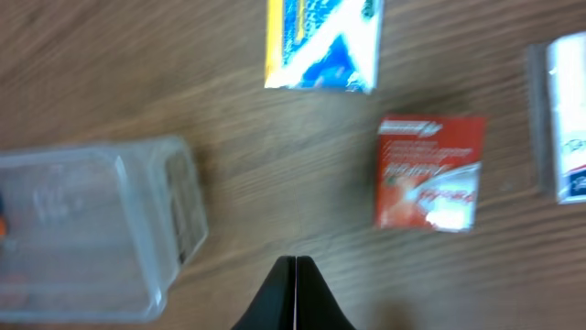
Query: Looking at this photo, what's the depth of the spot at pixel (367, 104) in inches?
Result: 9.6 inches
Query: Is the spot at pixel (374, 261) nearer the camera than the spot at pixel (579, 159), or is it the reverse?
Result: the spot at pixel (579, 159)
Query: whats closer to the camera the spot at pixel (559, 249) or the spot at pixel (118, 106)
Result: the spot at pixel (559, 249)
